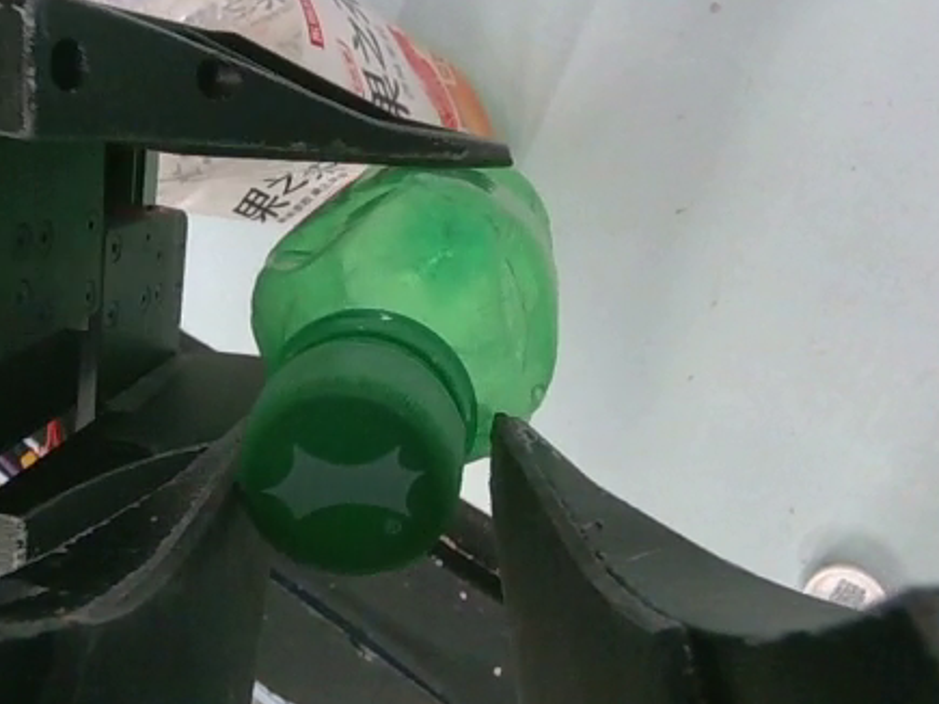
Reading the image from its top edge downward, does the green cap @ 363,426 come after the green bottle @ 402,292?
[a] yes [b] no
[a]

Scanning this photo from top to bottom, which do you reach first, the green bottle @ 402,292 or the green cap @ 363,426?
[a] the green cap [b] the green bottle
[b]

